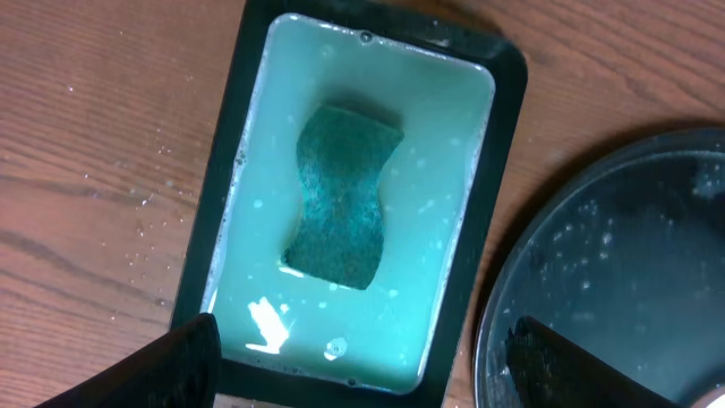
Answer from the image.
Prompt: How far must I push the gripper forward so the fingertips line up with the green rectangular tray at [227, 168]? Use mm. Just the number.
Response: 175

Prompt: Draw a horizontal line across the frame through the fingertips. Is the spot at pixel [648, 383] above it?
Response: nope

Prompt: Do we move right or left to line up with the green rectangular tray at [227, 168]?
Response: left

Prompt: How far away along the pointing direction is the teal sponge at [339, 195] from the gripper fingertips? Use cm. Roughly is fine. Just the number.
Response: 16

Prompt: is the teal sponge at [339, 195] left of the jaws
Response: yep

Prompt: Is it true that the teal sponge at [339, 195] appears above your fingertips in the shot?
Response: yep

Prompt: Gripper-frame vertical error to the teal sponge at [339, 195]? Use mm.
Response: down by 33

